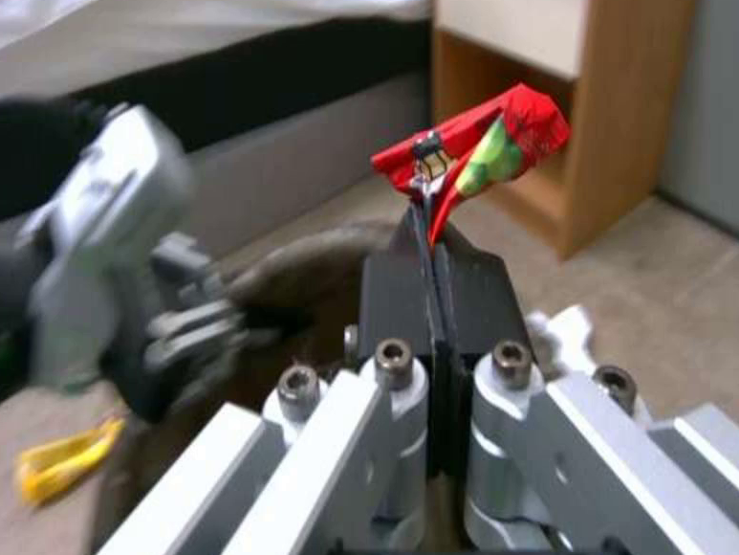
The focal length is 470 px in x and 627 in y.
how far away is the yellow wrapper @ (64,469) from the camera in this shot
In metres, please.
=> About 0.673 m
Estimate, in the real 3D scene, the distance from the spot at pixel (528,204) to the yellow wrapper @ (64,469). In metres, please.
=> About 0.851 m
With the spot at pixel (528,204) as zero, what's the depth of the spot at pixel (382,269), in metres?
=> About -0.808 m
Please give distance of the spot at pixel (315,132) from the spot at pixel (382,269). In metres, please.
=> About 0.930 m
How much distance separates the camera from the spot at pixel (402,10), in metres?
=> About 0.963 m
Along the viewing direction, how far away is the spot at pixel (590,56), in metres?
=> About 0.715 m
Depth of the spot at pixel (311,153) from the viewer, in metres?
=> About 1.030 m
